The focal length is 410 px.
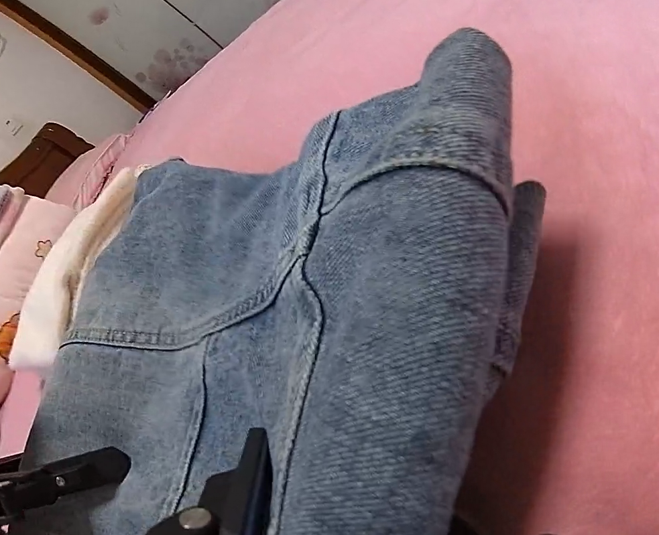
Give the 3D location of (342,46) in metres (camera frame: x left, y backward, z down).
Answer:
(-0.016, -0.370, -0.223)

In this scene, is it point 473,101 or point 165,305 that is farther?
point 165,305

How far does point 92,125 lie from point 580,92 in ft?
7.83

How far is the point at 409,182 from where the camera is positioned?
0.08 m

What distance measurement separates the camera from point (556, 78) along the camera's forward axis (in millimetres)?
149

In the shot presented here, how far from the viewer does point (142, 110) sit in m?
2.23

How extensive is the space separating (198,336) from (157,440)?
0.05 m

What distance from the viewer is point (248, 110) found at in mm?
450

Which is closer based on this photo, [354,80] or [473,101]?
[473,101]

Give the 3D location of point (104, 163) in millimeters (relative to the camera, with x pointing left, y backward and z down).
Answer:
(859, -1404, -437)

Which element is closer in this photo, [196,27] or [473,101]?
[473,101]

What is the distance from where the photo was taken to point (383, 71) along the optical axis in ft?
0.87

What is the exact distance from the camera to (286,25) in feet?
2.35

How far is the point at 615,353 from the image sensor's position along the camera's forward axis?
0.08 m

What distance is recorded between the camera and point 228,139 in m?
0.42

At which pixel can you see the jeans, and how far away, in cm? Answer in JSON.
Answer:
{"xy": [375, 287], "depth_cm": 7.7}

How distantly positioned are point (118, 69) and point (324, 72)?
92.55 inches

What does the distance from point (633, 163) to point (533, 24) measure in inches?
5.15
